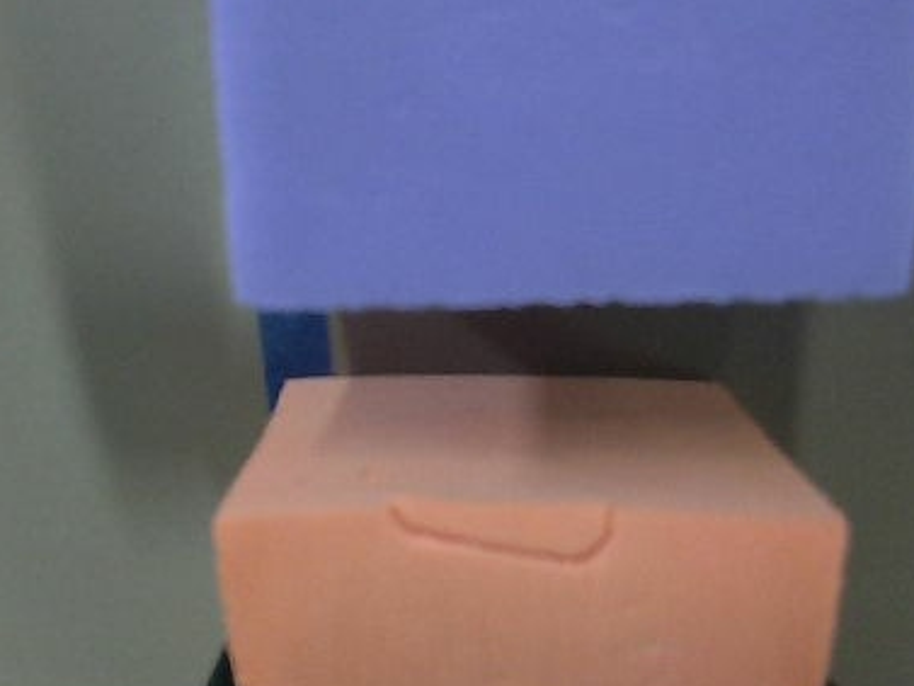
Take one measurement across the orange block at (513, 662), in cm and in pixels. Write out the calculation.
Physical span ≈ 5.8 cm
Edges: (233, 662), (827, 662)
Span in pixels = 827 - 233 = 594 px
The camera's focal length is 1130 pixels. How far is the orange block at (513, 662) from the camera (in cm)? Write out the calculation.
Distance = focal length × physical span / span in pixels = 1130 × 5.8 / 594 = 11.0 cm
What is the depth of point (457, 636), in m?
0.111
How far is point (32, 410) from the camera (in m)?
0.168
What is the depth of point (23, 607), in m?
0.178
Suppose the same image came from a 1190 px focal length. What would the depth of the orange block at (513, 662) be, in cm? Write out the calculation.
Distance = focal length × physical span / span in pixels = 1190 × 5.8 / 594 = 11.6 cm
